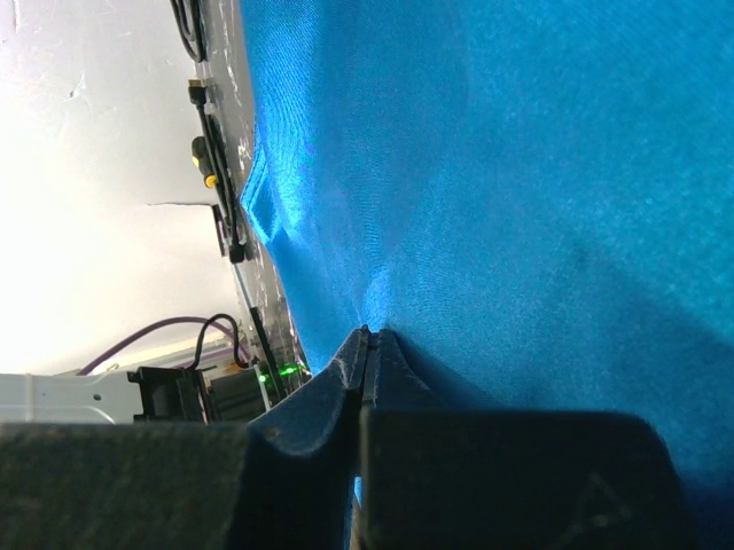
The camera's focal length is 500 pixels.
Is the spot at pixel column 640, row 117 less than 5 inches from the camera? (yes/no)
yes

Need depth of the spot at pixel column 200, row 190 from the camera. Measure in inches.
The depth of the spot at pixel column 200, row 190 is 26.3 inches.

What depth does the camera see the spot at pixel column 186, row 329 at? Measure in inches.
Along the camera's viewing axis, the spot at pixel column 186, row 329 is 31.5 inches out.

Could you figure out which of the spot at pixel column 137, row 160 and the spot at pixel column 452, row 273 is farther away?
As for the spot at pixel column 137, row 160 and the spot at pixel column 452, row 273, the farther away is the spot at pixel column 137, row 160.

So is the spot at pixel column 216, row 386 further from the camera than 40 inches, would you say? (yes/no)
no

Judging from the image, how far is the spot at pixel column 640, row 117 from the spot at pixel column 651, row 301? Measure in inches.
A straight line from the spot at pixel column 640, row 117 to the spot at pixel column 651, row 301 would be 0.9 inches long.

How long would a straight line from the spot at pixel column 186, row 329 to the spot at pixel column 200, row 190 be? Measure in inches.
Between the spot at pixel column 186, row 329 and the spot at pixel column 200, row 190, the distance is 9.7 inches.

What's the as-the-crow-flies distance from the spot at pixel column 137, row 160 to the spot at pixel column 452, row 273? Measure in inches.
Taking depth into account, the spot at pixel column 137, row 160 and the spot at pixel column 452, row 273 are 23.7 inches apart.

